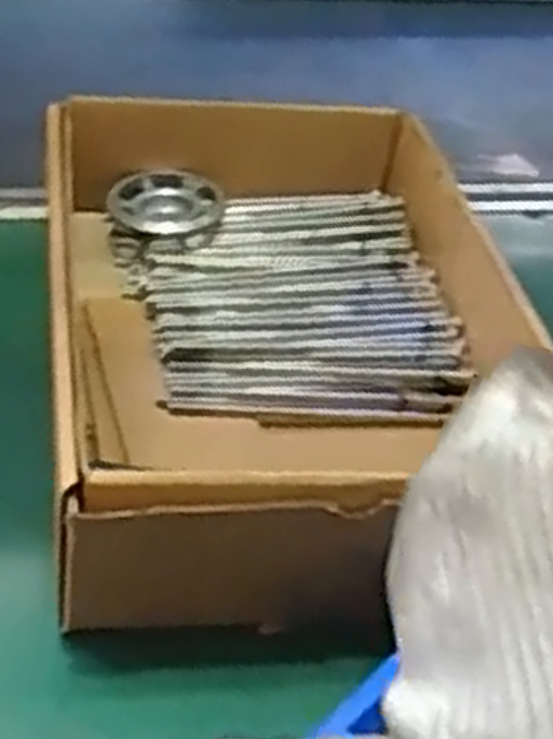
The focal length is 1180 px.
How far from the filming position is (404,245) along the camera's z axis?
789 millimetres

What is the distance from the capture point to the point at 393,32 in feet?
3.88

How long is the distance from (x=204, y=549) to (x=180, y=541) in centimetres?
1.1

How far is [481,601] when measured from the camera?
0.13 m

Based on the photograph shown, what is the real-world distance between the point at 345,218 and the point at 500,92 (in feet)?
1.33

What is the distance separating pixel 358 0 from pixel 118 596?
0.84 metres

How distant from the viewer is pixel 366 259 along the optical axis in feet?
2.55

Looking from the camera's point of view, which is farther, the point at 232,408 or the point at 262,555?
the point at 232,408

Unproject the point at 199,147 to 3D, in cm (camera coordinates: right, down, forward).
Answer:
(-5.3, -15.3, 80.2)

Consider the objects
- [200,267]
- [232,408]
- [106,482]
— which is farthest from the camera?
[200,267]

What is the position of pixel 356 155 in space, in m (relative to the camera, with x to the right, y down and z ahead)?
(0.057, -0.150, 0.821)

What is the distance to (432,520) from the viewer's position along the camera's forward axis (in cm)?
13.6

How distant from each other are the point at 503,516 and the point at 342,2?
3.799 feet

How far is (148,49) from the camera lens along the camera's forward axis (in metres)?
1.09

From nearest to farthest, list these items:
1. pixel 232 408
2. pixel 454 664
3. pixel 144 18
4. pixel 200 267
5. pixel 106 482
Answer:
pixel 454 664
pixel 106 482
pixel 232 408
pixel 200 267
pixel 144 18

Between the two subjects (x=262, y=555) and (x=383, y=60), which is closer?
(x=262, y=555)

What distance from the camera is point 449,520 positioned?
0.13 m

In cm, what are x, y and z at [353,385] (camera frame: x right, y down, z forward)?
(4.4, 0.8, 69.6)

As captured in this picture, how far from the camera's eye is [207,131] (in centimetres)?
79.5

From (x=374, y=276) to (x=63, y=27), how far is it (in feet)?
1.72

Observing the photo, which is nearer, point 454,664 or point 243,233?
point 454,664

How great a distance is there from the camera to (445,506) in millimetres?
135

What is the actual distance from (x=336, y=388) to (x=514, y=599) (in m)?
0.56
